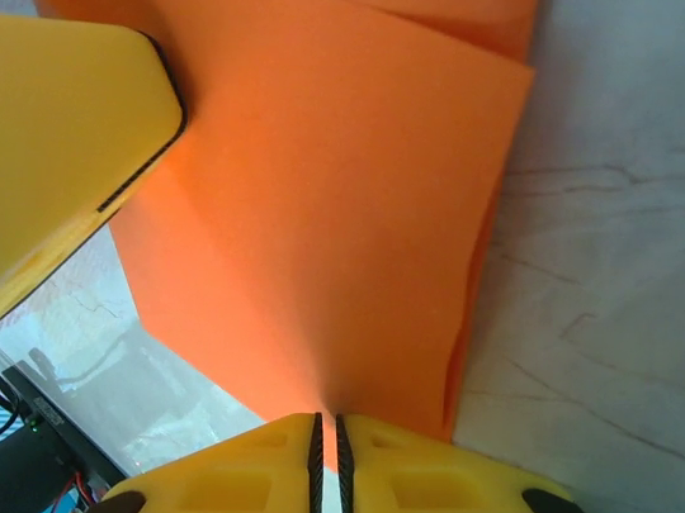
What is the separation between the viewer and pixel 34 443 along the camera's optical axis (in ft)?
1.17

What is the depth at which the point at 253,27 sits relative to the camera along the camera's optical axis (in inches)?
2.37

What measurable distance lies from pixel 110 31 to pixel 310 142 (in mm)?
30

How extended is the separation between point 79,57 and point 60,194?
0.02 metres

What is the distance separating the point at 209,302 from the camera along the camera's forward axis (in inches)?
4.16

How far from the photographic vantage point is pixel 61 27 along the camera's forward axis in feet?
0.19

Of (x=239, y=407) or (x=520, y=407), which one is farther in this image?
(x=239, y=407)

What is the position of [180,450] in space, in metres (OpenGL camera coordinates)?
(-0.061, -0.073, -0.185)

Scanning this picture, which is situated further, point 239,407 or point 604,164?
point 239,407

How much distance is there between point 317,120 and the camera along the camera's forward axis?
0.06 m

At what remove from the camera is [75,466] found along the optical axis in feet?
1.19

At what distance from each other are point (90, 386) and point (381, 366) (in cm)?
21.5

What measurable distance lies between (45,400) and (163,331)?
0.33m

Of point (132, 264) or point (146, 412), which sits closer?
point (132, 264)

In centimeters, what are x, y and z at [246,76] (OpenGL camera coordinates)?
(-1.3, 2.4, -6.5)

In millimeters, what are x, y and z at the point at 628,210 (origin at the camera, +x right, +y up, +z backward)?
(25, 4, -44)

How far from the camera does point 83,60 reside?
6.1cm

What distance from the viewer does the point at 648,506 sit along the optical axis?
0.06m

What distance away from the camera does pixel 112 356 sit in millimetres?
184

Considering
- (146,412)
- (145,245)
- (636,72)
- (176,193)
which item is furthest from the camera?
(146,412)

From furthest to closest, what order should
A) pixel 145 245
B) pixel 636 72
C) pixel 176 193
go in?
1. pixel 145 245
2. pixel 176 193
3. pixel 636 72

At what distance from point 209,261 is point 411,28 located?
0.207 ft
